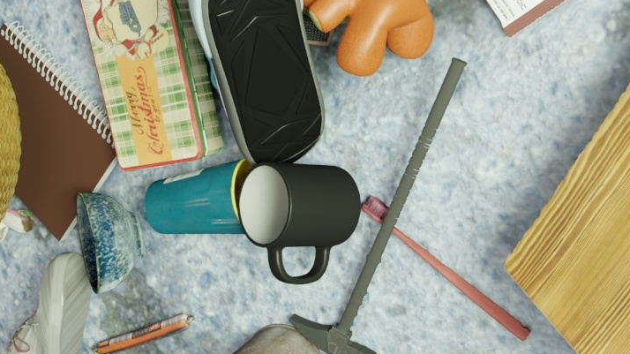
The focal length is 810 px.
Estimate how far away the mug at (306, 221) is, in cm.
76.1
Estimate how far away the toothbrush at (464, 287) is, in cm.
75.5
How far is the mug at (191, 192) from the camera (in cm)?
83.5
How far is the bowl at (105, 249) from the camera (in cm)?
90.1
